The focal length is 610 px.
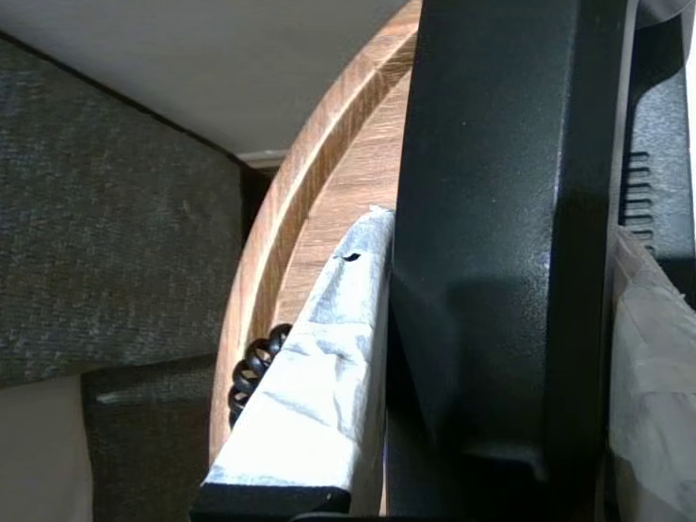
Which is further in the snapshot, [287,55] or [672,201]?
[287,55]

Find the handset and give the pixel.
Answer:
(515, 149)

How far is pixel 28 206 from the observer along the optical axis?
0.500 meters

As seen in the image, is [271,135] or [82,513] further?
[271,135]

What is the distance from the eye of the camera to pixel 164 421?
0.675m

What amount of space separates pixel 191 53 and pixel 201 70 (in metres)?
0.037

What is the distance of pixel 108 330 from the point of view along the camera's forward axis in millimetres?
573

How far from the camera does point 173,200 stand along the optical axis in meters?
0.676

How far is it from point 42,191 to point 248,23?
0.209m

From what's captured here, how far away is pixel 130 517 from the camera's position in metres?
0.615

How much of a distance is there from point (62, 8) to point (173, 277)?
0.905 feet

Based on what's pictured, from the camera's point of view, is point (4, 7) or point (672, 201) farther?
point (4, 7)

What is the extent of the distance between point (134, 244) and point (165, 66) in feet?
0.553

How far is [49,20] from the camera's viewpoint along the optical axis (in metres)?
0.498

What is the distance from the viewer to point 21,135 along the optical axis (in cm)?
49.7

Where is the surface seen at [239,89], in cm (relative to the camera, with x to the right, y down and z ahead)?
(-10.7, -17.4, 64.3)

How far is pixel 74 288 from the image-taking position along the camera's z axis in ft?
1.767

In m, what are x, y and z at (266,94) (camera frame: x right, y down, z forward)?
(-0.083, -0.176, 0.663)
